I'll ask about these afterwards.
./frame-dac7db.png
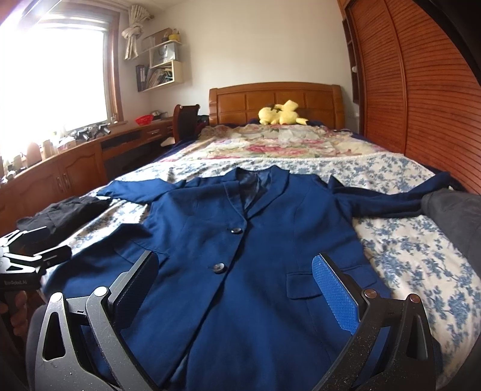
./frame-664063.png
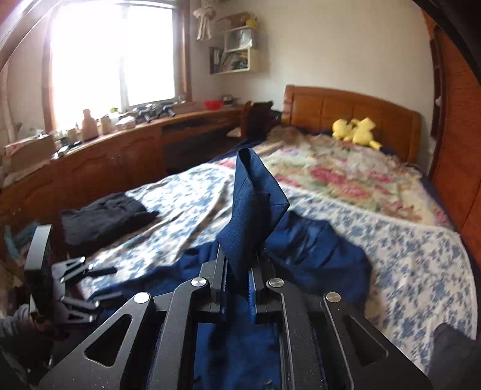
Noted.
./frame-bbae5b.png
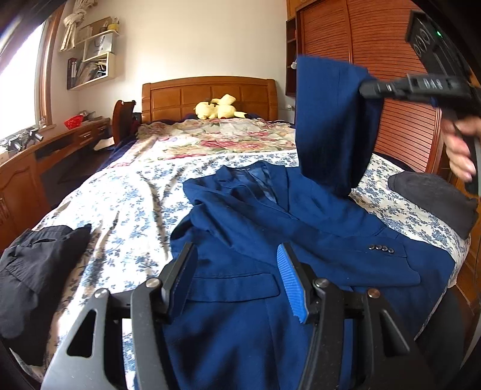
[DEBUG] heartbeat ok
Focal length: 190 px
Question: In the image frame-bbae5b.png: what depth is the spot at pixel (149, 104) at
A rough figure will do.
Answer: 156 cm

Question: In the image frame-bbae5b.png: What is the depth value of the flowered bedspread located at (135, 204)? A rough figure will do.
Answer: 44 cm

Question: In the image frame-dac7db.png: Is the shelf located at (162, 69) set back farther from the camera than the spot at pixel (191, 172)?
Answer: Yes

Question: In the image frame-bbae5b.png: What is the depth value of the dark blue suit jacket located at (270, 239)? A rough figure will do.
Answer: 31 cm

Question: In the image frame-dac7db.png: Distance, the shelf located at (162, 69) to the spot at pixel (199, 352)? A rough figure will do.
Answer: 243 cm

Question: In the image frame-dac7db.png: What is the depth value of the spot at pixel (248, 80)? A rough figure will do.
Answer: 174 cm

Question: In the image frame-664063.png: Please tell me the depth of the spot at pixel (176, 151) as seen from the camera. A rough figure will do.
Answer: 154 cm

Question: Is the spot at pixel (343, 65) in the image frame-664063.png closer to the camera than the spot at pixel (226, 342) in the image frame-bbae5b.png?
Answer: No

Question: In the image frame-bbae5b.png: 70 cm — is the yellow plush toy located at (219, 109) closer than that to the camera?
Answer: No

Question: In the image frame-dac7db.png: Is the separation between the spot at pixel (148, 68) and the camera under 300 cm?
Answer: Yes

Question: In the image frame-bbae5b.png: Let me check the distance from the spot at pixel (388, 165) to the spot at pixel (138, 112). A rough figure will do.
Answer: 215 cm

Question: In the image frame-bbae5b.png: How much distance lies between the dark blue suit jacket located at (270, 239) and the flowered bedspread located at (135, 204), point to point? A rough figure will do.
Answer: 37 cm

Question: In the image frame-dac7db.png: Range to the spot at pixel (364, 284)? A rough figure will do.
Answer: 18 cm

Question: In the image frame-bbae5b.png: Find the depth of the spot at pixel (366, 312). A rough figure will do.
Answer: 5 cm

